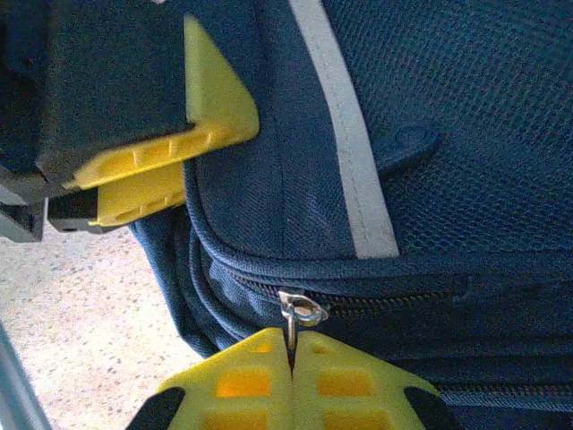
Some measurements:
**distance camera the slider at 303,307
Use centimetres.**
9.5 centimetres

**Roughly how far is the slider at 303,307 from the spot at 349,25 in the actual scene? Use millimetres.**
94 millimetres

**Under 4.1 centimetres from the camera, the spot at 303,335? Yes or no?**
No

